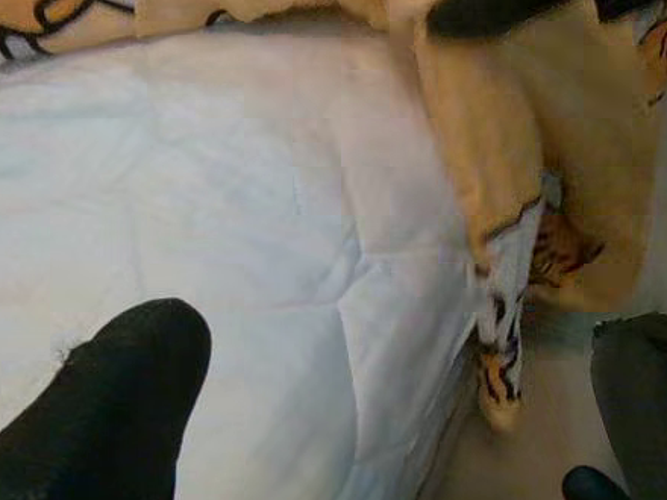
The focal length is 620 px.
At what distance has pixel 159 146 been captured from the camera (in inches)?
14.06

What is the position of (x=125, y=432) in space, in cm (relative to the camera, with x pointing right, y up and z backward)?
(-2.4, -2.1, -7.0)

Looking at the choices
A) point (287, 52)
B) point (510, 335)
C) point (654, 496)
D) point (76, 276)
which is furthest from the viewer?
point (510, 335)

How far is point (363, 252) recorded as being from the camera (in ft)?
1.11

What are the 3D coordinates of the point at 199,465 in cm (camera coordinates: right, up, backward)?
(-6.0, -9.7, -27.3)

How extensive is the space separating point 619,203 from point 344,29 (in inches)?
10.74

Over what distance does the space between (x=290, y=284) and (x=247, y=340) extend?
3.7cm

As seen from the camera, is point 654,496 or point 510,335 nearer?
point 654,496

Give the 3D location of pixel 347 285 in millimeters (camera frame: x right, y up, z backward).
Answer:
(8, -19, -329)

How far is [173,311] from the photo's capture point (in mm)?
96

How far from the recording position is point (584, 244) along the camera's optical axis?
0.56 metres

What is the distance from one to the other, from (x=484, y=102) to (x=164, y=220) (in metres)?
0.19

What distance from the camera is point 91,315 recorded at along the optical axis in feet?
1.00

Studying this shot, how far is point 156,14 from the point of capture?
386mm

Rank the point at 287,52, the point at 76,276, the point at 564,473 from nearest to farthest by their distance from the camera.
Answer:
the point at 76,276 < the point at 287,52 < the point at 564,473

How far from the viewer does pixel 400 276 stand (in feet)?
1.13

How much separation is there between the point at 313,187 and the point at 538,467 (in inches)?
25.36

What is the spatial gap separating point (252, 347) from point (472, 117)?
0.18m

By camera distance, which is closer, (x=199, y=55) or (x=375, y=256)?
(x=375, y=256)

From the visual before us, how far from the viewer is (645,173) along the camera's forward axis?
49.2 cm

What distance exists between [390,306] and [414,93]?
13.2 cm

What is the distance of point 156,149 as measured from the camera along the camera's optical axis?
0.36 m

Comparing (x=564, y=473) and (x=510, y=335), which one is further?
(x=564, y=473)
